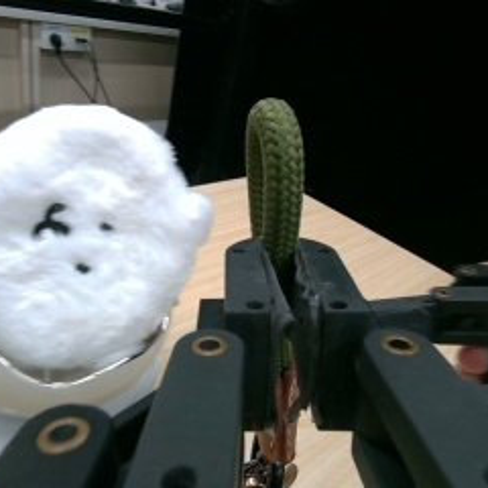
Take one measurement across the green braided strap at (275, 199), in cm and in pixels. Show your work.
True size ≈ 3.8 cm
Edge pixels: (275, 98), (275, 269)
Size in the image = 269 − 98 = 171 px
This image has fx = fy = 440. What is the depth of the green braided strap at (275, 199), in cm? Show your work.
Distance = focal length × true size ÷ size in the image = 440 × 3.8 ÷ 171 = 9.8 cm
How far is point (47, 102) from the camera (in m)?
1.55
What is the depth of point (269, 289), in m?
0.09
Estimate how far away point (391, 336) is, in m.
0.08
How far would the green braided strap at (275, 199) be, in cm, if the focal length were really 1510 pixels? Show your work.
Distance = focal length × true size ÷ size in the image = 1510 × 3.8 ÷ 171 = 33.6 cm
